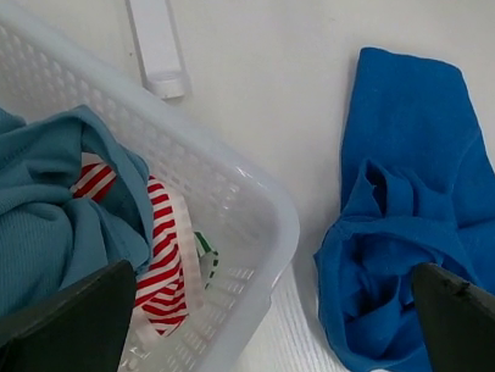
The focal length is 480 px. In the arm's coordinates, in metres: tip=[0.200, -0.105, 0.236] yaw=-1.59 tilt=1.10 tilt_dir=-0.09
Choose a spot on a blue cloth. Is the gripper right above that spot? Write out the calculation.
Blue cloth: pixel (423, 199)
Spot straight below the gripper: (248, 296)
Offset right in the image ≈ 0.136 m
Offset up in the image ≈ 0.079 m
Image right, in the arm's axes = (cos(yaw), sin(yaw)) = (cos(-1.59), sin(-1.59)) = (-0.019, -1.000)
Image up, in the arm's axes = (-sin(yaw), cos(yaw)) = (1.000, -0.019)
Move = offset right × image right + offset up × image up = 0.136 × (-0.019, -1.000) + 0.079 × (1.000, -0.019) = (0.076, -0.138) m
New position = tip + move = (0.200, -0.105) + (0.076, -0.138) = (0.276, -0.243) m
Length of the move = √(0.076² + (-0.138)²) = 0.158 m
Lined up (within 0.02 m)? 0.158 ≥ 0.02, so no
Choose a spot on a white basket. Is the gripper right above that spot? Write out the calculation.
White basket: pixel (6, 56)
Spot straight below the gripper: (248, 296)
Offset right in the image ≈ -0.163 m
Offset up in the image ≈ 0.156 m
Image right, in the arm's axes = (cos(yaw), sin(yaw)) = (cos(-1.59), sin(-1.59)) = (-0.019, -1.000)
Image up, in the arm's axes = (-sin(yaw), cos(yaw)) = (1.000, -0.019)
Move = offset right × image right + offset up × image up = -0.163 × (-0.019, -1.000) + 0.156 × (1.000, -0.019) = (0.159, 0.160) m
New position = tip + move = (0.200, -0.105) + (0.159, 0.160) = (0.359, 0.055) m
Length of the move = √(0.159² + 0.160²) = 0.226 m
Lined up (within 0.02 m)? 0.226 ≥ 0.02, so no
